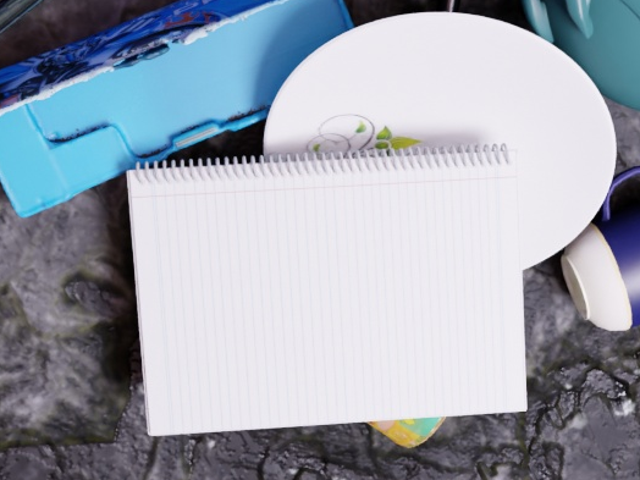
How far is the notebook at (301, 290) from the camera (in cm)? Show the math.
Edge pixels: (135, 290), (523, 290)
Real size ≈ 24.9 cm
Size in the image = 523 − 135 = 388 px
Focal length ≈ 1120 px
Distance = focal length × real size ÷ size in the image = 1120 × 24.9 ÷ 388 = 71.9 cm
